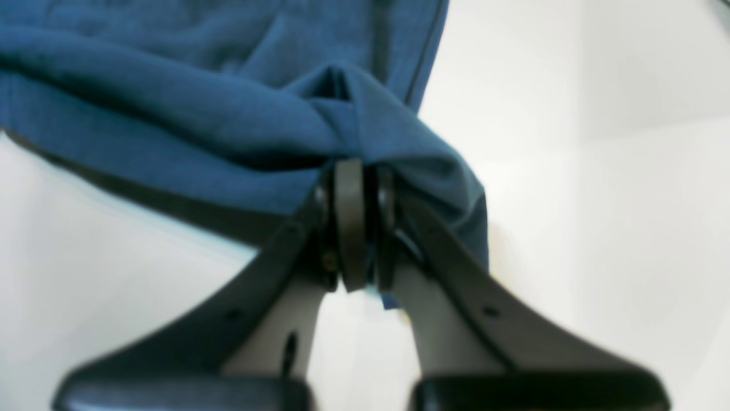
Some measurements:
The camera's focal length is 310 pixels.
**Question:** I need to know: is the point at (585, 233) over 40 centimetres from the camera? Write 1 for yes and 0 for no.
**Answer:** 0

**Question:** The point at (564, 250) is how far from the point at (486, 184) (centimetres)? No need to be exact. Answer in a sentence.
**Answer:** From the point at (486, 184) to the point at (564, 250) it is 6 centimetres.

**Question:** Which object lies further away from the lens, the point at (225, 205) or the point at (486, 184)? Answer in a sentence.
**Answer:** Comparing the point at (225, 205) with the point at (486, 184), the object at greater depth is the point at (486, 184).

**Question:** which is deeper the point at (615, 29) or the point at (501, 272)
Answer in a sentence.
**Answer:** Seen from the camera, of the point at (615, 29) and the point at (501, 272) the further one is the point at (615, 29).

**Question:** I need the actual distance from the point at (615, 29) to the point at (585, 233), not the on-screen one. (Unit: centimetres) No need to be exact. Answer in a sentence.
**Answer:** The straight-line distance between the point at (615, 29) and the point at (585, 233) is 15 centimetres.

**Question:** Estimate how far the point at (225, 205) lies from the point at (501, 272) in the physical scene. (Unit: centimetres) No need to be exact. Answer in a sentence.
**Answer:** In the real scene, the point at (501, 272) and the point at (225, 205) are separated by 15 centimetres, point to point.

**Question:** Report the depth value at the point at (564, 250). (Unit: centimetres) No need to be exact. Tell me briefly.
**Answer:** The point at (564, 250) is at a depth of 18 centimetres.

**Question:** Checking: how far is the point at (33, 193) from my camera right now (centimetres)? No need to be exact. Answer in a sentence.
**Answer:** In this image, the depth of the point at (33, 193) is roughly 18 centimetres.

